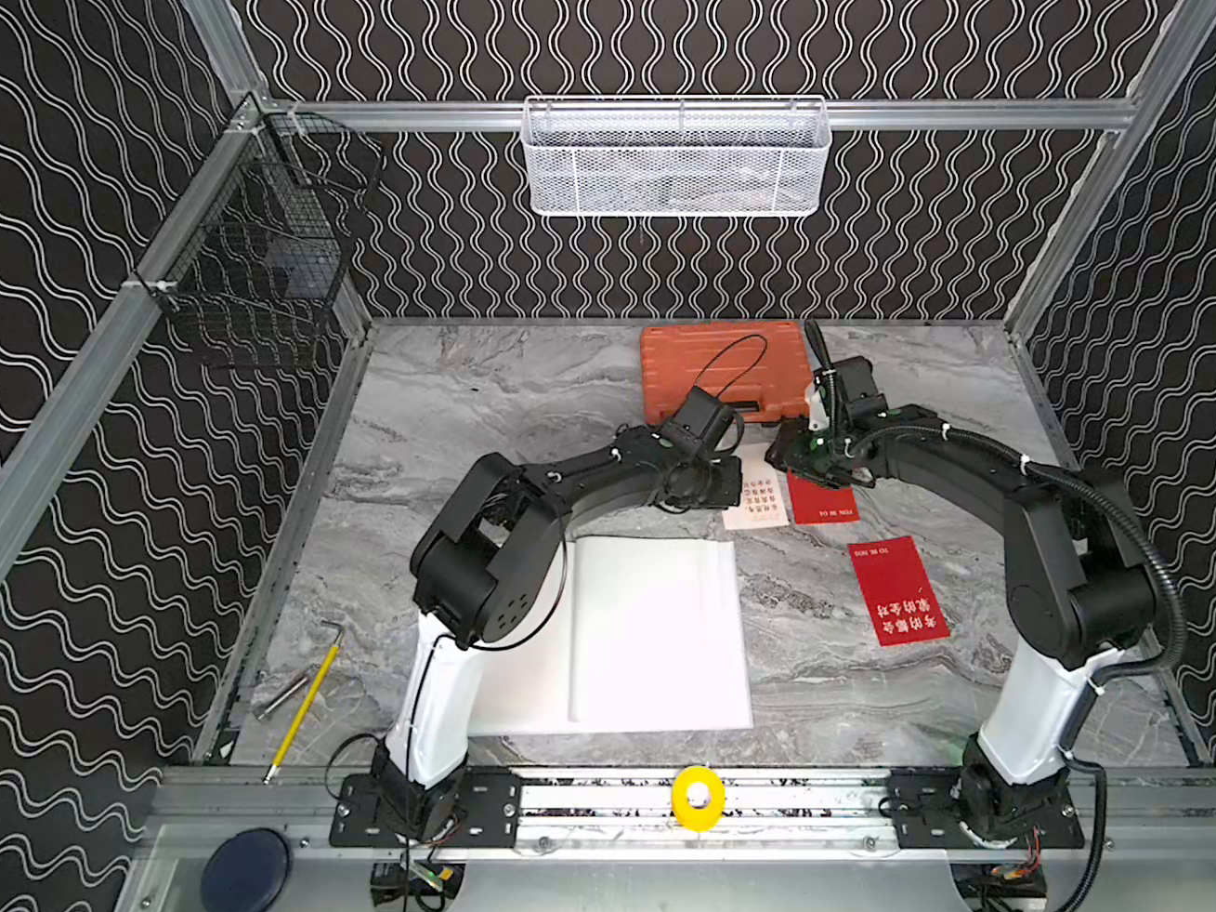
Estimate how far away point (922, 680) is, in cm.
85.7
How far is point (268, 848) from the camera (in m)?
0.724
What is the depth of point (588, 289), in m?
1.232
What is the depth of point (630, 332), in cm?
122.4
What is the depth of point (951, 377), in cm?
115.8
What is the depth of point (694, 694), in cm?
83.2
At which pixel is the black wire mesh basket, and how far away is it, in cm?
(280, 228), 105.0 cm
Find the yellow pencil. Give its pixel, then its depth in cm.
(282, 755), 79.8 cm
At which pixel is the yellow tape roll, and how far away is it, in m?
(698, 818), 0.749 m
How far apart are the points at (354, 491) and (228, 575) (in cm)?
18.9
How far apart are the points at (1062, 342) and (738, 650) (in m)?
0.756
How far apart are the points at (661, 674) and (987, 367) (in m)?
0.761
